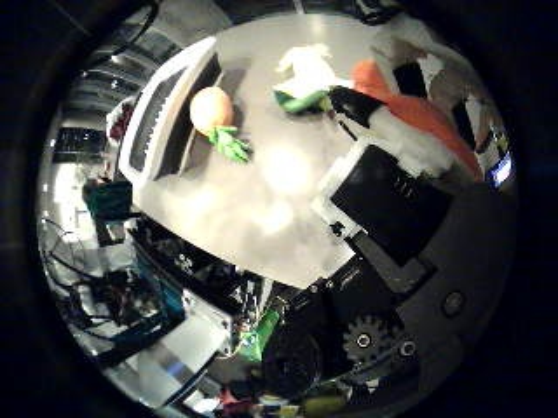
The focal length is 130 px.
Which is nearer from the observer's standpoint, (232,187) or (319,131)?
(319,131)

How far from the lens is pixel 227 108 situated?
0.639 feet

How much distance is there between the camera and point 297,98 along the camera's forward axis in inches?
7.06

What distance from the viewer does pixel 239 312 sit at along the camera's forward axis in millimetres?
227

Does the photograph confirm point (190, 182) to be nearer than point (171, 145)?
No

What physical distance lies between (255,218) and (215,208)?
3.81 inches

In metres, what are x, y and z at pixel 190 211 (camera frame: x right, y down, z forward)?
(-0.212, 0.013, 0.286)

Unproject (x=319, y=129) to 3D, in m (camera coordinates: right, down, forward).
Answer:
(0.074, -0.135, 0.204)

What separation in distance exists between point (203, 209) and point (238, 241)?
0.11m

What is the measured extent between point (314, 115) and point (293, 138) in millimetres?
60

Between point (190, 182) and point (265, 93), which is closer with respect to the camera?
point (265, 93)

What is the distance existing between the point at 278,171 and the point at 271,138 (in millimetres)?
66

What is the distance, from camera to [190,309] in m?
0.22

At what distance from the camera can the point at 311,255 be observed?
21.6 centimetres

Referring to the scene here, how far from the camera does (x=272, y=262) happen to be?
0.23m

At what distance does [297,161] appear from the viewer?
0.713ft

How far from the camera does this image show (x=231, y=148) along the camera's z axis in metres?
0.20

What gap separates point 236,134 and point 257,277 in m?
0.62

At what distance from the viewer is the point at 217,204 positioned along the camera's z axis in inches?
10.37

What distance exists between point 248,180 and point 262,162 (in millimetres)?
42

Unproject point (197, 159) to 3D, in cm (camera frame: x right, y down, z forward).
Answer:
(-19.2, -11.3, 27.6)
